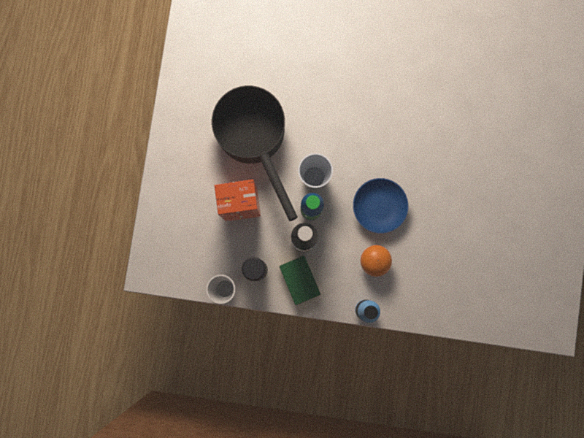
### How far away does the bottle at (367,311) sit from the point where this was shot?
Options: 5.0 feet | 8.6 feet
5.0 feet

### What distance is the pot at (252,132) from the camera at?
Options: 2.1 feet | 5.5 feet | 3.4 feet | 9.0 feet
5.5 feet

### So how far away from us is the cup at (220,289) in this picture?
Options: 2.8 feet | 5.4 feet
5.4 feet

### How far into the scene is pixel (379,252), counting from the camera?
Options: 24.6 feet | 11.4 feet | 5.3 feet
5.3 feet

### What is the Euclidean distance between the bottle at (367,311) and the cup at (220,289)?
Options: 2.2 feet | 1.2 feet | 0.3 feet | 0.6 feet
1.2 feet

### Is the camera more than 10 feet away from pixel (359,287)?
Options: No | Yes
No

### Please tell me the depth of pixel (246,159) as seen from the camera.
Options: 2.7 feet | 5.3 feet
5.3 feet

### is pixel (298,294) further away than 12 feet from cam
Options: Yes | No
No

